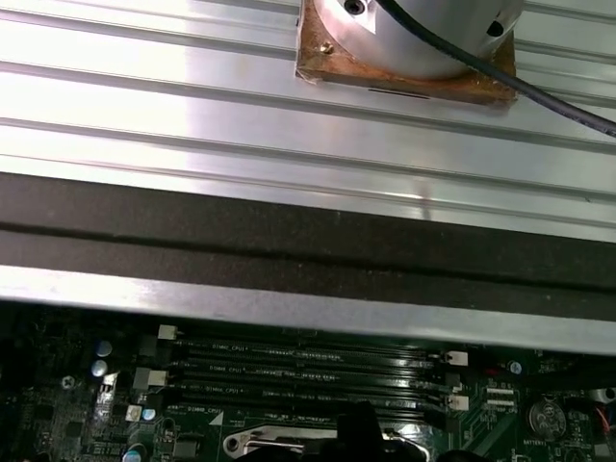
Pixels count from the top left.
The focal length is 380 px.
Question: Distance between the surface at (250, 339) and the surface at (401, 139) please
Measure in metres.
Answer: 0.146 m

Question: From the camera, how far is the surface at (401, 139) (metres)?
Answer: 0.231 m

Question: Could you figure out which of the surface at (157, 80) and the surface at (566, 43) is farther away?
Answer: The surface at (566, 43)

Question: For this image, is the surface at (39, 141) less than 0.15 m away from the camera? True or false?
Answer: False

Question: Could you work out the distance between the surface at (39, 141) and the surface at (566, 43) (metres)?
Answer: 0.346 m

